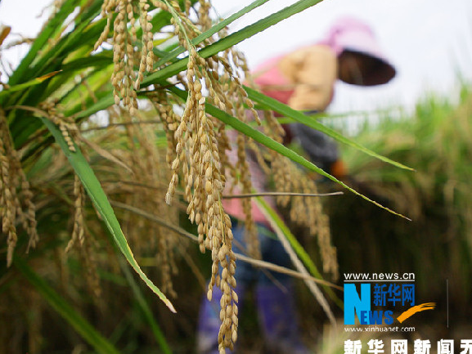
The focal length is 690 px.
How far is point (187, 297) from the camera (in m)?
2.71
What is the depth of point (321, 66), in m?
2.47
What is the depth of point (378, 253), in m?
2.71
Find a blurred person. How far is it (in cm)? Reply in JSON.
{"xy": [305, 96], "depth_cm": 227.8}
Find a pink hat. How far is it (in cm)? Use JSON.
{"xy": [360, 45], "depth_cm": 258.8}
